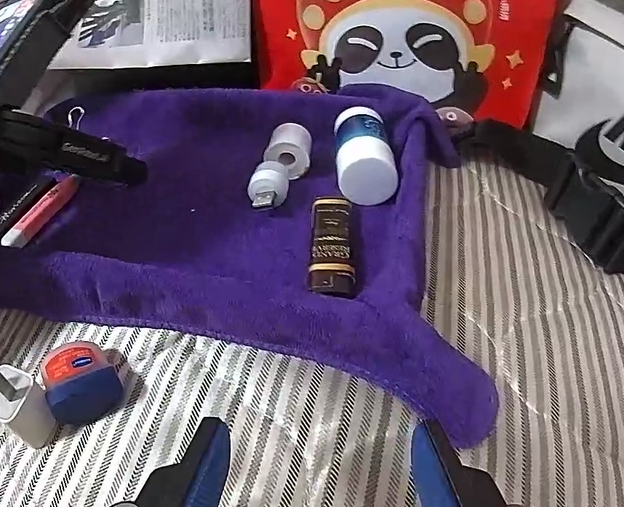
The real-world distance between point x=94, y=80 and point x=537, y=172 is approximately 16.5 inches.
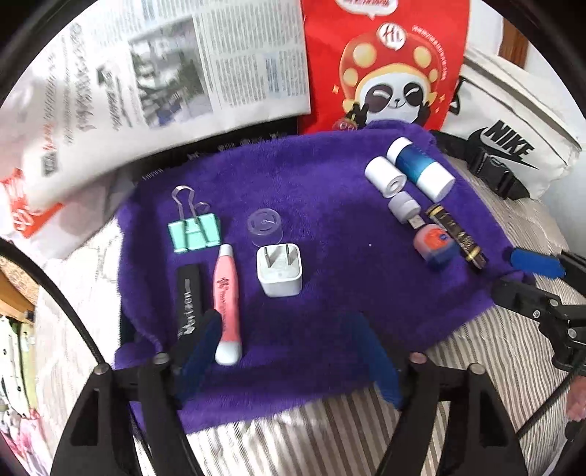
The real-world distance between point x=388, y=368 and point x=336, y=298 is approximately 3.5 inches.
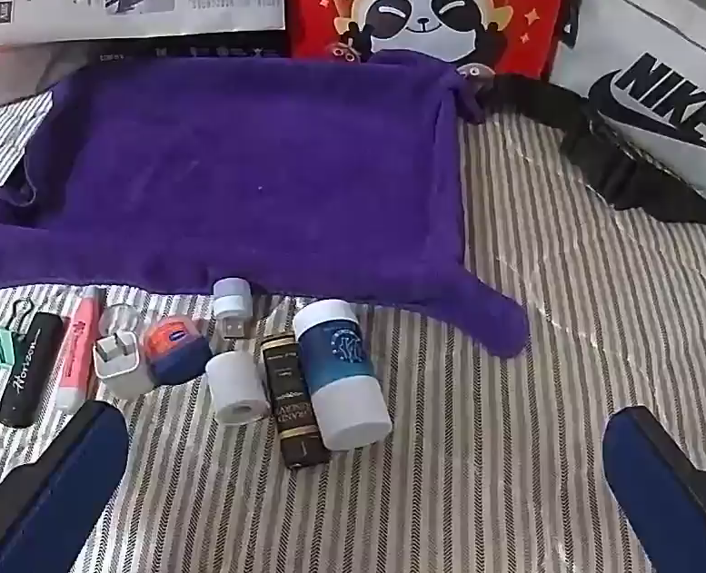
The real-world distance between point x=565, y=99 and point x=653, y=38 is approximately 3.8 inches.
